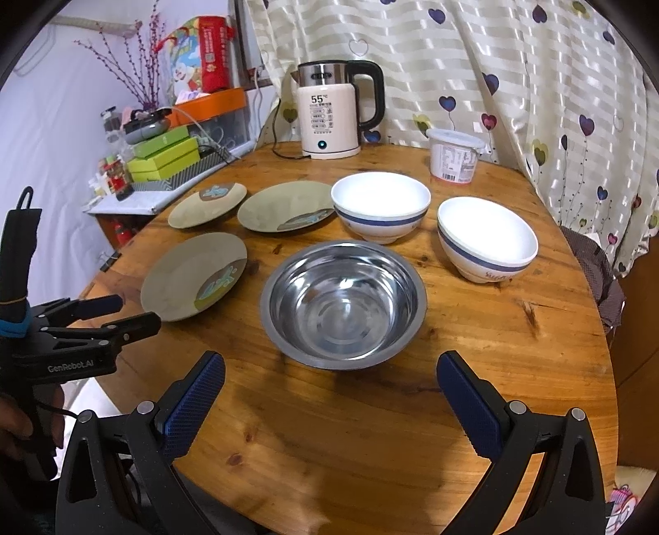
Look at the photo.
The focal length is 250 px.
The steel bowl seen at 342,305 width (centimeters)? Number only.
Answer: 12.7
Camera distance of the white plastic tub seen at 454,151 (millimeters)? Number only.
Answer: 363
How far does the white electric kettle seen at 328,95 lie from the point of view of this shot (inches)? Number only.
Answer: 16.9
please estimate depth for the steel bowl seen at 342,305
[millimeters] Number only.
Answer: 231
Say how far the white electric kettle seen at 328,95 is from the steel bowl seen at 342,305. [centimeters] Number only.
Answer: 45.4
